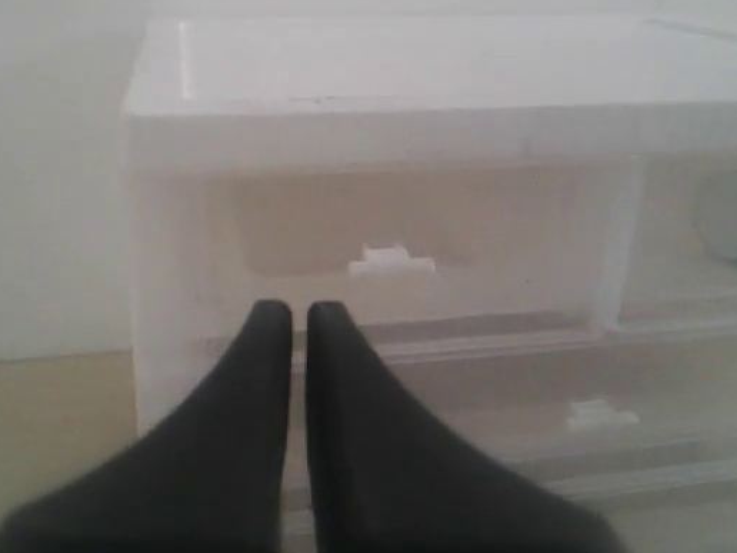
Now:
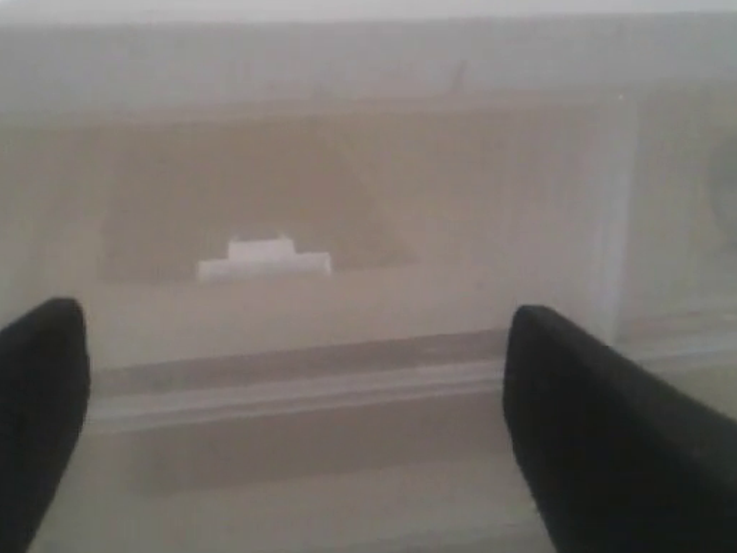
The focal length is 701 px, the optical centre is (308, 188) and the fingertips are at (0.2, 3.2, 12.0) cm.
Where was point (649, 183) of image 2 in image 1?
[646, 212]
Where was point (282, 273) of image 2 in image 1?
[403, 271]
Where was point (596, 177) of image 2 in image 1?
[607, 209]
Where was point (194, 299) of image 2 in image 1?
[345, 287]
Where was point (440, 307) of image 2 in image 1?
[499, 296]
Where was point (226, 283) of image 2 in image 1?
[367, 277]
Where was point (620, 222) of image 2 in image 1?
[624, 240]
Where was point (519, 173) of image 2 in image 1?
[555, 205]
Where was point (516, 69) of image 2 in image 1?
[563, 140]
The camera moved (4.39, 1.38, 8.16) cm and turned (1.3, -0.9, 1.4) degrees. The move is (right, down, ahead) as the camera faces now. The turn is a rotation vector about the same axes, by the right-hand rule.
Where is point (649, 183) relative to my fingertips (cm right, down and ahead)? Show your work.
Same point in image 1: (646, 212)
Lens distortion: small
Corrected for the turn = (646, 212) rotated by (-1.3, 0.9, -1.4) degrees = (661, 220)
Parallax in y = 220 - 183 = 37 px
Pixels from centre = 220 - 188 = 32 px
Depth = (focal length * move down - pixels from centre * move ahead) / parallax = (701 * 1.38 - 32 * 8.16) / 37 = (967.38 - 261.12) / 37 = 706.26 / 37 = 19.1 cm
Right of the camera = (x - centre x) * depth / focal length = (649 - 308) * 19.1 / 701 = 9.3 cm
Down from the camera = (y - centre y) * depth / focal length = (183 - 188) * 19.1 / 701 = -0.1 cm
Offset = (right, down, depth) - fingertips = (9.3, -0.1, 19.1) - (0.2, 3.2, 12.0) = (9.1, -3.3, 7.1) cm
If I closed now, would that point be between the fingertips? no
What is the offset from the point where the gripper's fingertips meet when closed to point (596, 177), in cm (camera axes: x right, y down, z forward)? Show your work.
Same point in image 1: (607, 209)
Lens distortion: small
Corrected for the turn = (607, 209) rotated by (-1.3, 0.9, -1.4) degrees = (621, 218)
Parallax in y = 218 - 177 = 41 px
Pixels from centre = 218 - 188 = 30 px
Depth = (focal length * move down - pixels from centre * move ahead) / parallax = (701 * 1.38 - 30 * 8.16) / 41 = (967.38 - 244.8) / 41 = 722.58 / 41 = 17.6 cm
Right of the camera = (x - centre x) * depth / focal length = (596 - 308) * 17.6 / 701 = 7.2 cm
Down from the camera = (y - centre y) * depth / focal length = (177 - 188) * 17.6 / 701 = -0.3 cm
Offset = (right, down, depth) - fingertips = (7.2, -0.3, 17.6) - (0.2, 3.2, 12.0) = (7.0, -3.5, 5.6) cm
If I closed now, would that point be between the fingertips? no
